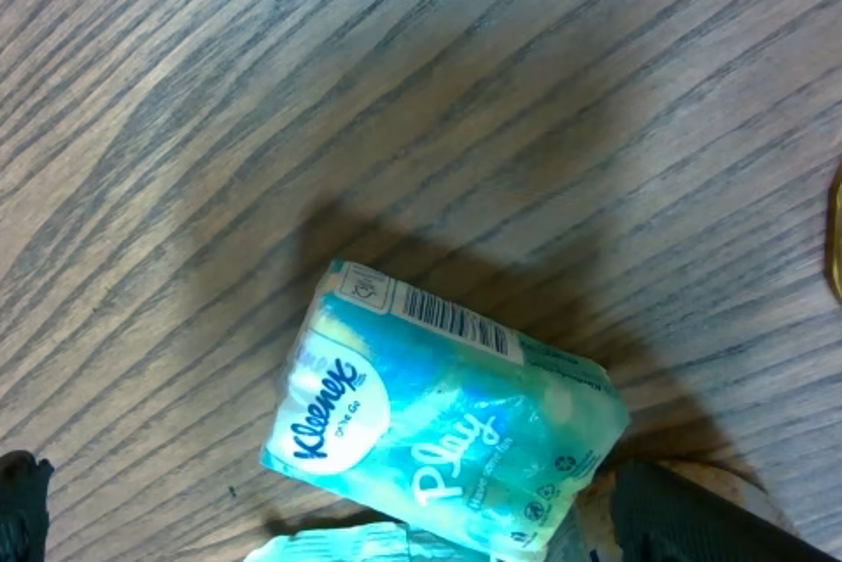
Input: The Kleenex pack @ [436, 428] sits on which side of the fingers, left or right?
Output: right
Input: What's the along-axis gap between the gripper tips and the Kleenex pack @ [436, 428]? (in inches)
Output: 1.2
